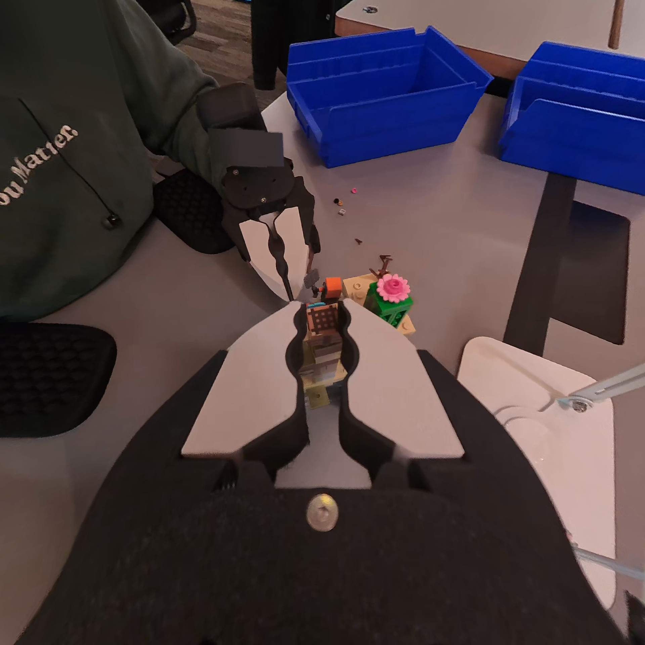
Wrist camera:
Is the point at [202, 579] more remote from the camera than the point at [637, 503]? Yes or no?
no
What is the depth value of the point at [449, 451], in m?
0.064 meters
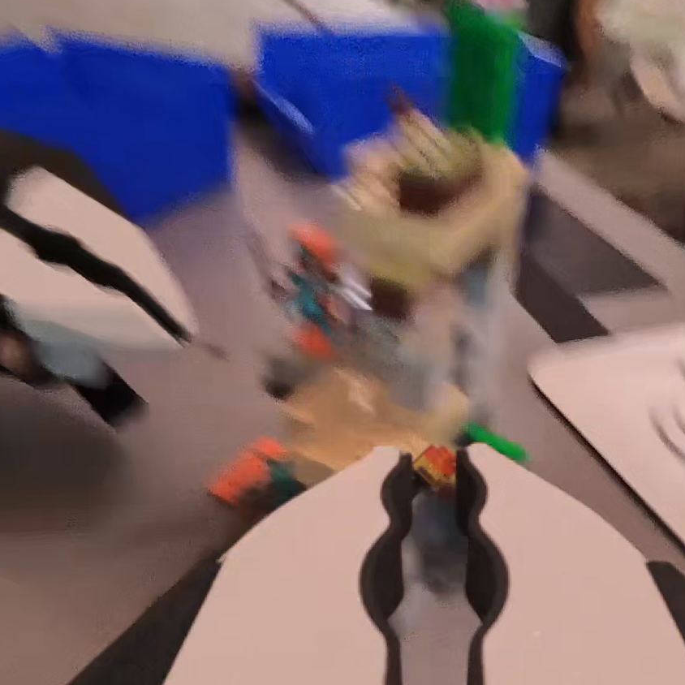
Is the point at [527, 131] more remote from the camera than the point at [661, 255]? Yes or no?
yes
What is the depth value of the point at [326, 247], in m?
0.249 meters
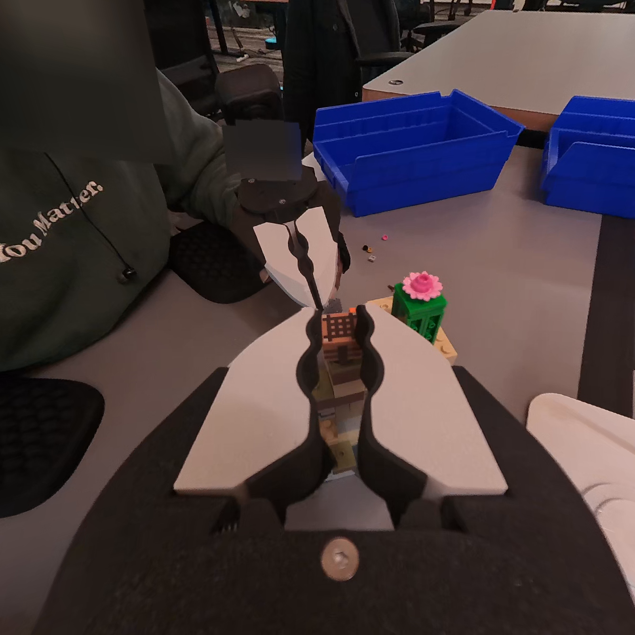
Is the point at [22, 249] more remote from the camera than the point at [335, 37]? Yes or no?
no
What is the depth value of the point at [349, 495], in m?
0.264 meters
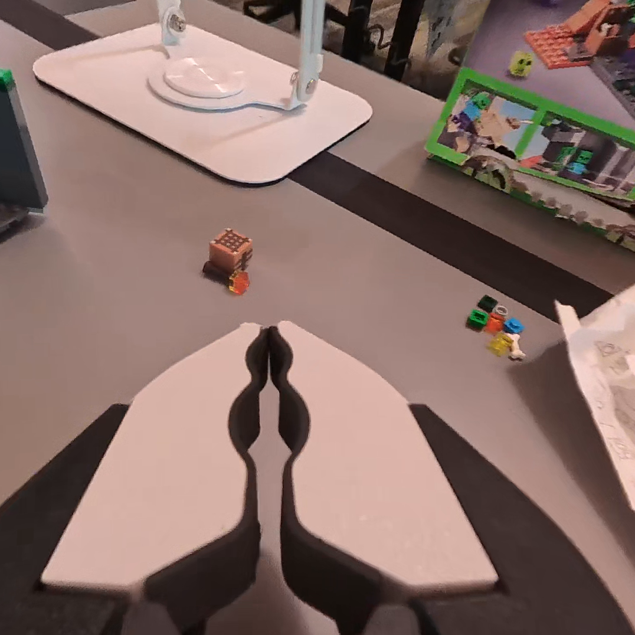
Is the point at [30, 340] more remote from the camera than the point at [445, 496]? Yes or no?
yes
What is the depth value of the point at [39, 527], in m?
0.064 meters
